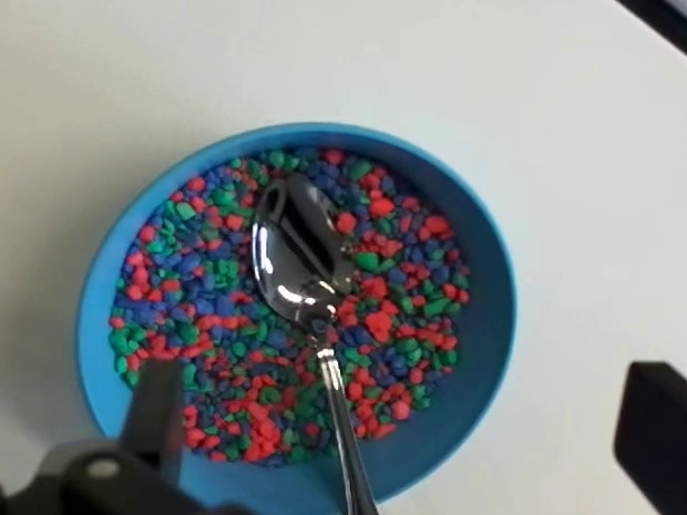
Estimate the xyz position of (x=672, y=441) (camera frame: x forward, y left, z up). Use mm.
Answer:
(148, -57, -32)

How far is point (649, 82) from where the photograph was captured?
374 millimetres

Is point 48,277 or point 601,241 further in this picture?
point 601,241

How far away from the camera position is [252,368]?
0.355 metres

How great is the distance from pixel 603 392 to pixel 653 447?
292mm

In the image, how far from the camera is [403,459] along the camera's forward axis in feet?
1.175

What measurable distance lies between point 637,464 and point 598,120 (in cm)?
24.4

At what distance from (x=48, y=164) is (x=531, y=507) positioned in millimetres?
312

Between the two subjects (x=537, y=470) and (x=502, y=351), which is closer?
(x=502, y=351)

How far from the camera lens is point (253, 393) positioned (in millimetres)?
361

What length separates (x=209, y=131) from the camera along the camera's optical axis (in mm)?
341

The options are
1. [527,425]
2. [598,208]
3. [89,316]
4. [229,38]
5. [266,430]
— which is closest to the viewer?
[89,316]

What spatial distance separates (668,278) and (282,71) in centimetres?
21.4

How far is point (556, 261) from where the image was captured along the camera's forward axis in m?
0.398

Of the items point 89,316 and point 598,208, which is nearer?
point 89,316

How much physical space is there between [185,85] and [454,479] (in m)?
0.248

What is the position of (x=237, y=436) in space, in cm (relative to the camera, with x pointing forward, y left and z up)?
(35.4, 4.7, -8.0)

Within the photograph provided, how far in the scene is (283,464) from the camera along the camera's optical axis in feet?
1.190

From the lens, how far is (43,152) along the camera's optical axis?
0.330 meters

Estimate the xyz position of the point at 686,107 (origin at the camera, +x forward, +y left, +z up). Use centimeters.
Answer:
(38.2, -14.8, 6.5)

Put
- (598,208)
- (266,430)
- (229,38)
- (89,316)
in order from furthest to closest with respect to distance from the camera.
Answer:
(598,208)
(266,430)
(229,38)
(89,316)

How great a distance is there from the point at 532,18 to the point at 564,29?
1.5 cm

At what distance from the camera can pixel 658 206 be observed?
398 millimetres
